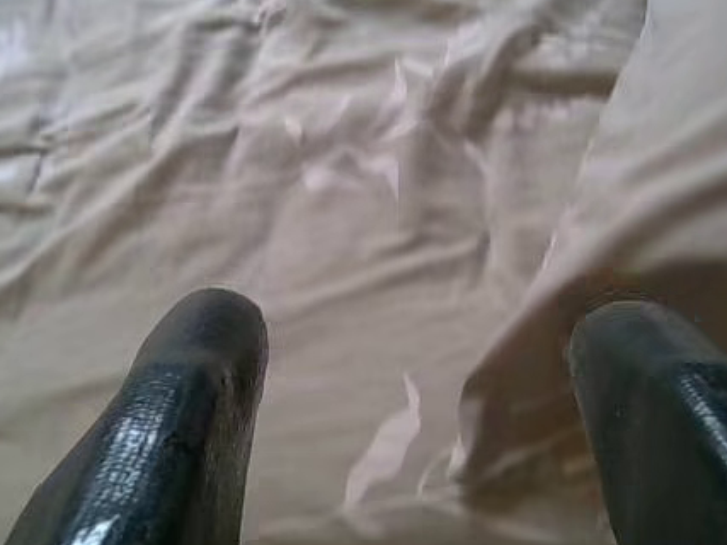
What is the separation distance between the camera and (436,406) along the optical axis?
14.28 inches

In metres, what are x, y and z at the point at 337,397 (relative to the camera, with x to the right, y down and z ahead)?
(-0.014, 0.069, 0.376)

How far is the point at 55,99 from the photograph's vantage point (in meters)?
0.508

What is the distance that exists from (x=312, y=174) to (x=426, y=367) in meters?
0.150

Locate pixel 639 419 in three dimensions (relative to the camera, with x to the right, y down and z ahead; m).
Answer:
(0.033, 0.018, 0.082)

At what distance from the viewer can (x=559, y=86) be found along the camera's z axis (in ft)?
1.461

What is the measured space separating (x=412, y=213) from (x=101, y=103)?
24.9 cm

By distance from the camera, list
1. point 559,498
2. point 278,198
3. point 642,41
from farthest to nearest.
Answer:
point 278,198
point 642,41
point 559,498

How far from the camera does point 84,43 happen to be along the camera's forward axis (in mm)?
530

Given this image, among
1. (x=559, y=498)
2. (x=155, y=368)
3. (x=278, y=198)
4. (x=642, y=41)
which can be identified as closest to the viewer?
(x=155, y=368)

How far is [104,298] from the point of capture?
0.427m

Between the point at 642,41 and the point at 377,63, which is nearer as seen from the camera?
the point at 642,41

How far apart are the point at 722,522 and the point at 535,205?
363 mm

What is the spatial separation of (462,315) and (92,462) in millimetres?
337

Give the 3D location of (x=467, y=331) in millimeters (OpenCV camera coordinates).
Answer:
(58, 33, 382)

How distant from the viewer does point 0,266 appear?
1.469 ft

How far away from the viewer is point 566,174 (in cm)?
42.0

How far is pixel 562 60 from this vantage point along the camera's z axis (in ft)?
1.480

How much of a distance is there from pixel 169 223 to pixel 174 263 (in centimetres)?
2.9

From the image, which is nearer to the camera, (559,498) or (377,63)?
(559,498)

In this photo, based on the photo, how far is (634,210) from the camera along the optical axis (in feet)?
0.942

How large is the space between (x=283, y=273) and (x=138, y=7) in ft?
0.889

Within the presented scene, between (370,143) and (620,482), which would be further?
(370,143)
